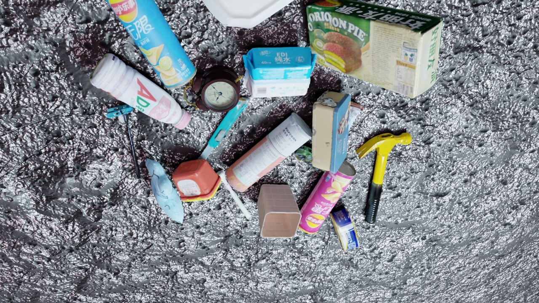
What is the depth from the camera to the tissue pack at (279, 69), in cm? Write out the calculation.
Edges: (242, 59), (316, 59)
Physical size across the view ≈ 14.3 cm
Size in the image = 316 − 242 = 74 px
Focal length ≈ 390 px
Distance from the camera = focal length × physical size ÷ size in the image = 390 × 14.3 ÷ 74 = 75.4 cm
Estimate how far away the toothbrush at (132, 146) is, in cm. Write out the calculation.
Edges: (122, 114), (137, 177)
Physical size across the view ≈ 14.3 cm
Size in the image = √((137 − 122)² + (177 − 114)²) = 65 px
Distance from the camera = focal length × physical size ÷ size in the image = 390 × 14.3 ÷ 65 = 85.8 cm
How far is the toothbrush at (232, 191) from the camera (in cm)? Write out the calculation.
Edges: (220, 171), (249, 220)
Physical size across the view ≈ 14.5 cm
Size in the image = √((249 − 220)² + (220 − 171)²) = 57 px
Distance from the camera = focal length × physical size ÷ size in the image = 390 × 14.5 ÷ 57 = 99.2 cm
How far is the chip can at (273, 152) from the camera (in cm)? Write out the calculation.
Edges: (230, 186), (305, 122)
Physical size across the view ≈ 22.3 cm
Size in the image = √((305 − 230)² + (186 − 122)²) = 99 px
Distance from the camera = focal length × physical size ÷ size in the image = 390 × 22.3 ÷ 99 = 87.8 cm
